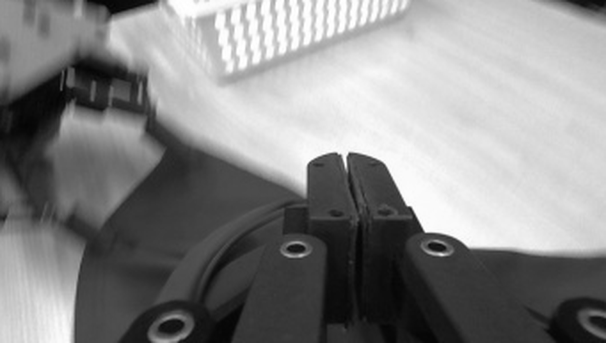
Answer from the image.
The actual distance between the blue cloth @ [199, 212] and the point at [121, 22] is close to 32 cm.
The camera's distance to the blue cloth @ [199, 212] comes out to 25 cm.
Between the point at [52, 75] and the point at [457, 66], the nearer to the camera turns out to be the point at [52, 75].
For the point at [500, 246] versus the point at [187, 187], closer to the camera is the point at [500, 246].
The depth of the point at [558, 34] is 39 cm.
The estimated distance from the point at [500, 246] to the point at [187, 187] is 20 cm.
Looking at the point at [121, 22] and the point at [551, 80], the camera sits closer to the point at [551, 80].
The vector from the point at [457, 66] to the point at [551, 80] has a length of 8 cm.
